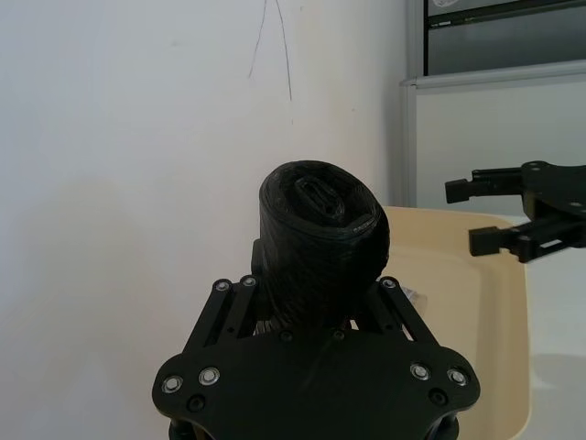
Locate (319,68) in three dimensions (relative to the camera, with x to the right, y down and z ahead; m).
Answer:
(0.036, -0.208, 0.489)

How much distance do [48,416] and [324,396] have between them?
0.608 feet

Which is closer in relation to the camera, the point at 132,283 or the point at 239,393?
the point at 239,393

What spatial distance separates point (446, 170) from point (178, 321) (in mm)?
849

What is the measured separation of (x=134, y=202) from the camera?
0.773 feet

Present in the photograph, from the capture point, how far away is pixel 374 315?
135 mm

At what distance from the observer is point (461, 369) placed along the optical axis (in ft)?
0.340

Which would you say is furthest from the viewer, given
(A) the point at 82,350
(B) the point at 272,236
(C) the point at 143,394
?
(C) the point at 143,394

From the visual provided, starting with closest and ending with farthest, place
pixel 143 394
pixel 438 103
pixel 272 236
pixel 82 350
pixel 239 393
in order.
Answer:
pixel 239 393
pixel 272 236
pixel 82 350
pixel 143 394
pixel 438 103

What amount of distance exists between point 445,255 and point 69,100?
56.7 centimetres

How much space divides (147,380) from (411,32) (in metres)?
1.272

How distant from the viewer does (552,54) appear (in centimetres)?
109.2

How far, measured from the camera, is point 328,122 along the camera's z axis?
54.0 centimetres

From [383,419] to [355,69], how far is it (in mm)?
660

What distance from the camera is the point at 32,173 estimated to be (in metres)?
0.176

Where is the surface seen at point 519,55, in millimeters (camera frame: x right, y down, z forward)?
(719, -524, 1128)

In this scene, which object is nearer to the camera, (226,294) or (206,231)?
(226,294)

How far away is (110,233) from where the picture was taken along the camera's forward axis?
0.223 m

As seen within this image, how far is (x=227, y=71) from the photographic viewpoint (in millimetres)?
306

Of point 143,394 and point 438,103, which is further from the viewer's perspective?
point 438,103

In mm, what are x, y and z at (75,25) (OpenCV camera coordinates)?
(-113, -102, 186)

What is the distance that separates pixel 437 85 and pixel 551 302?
0.553 metres

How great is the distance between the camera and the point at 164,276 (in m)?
0.272
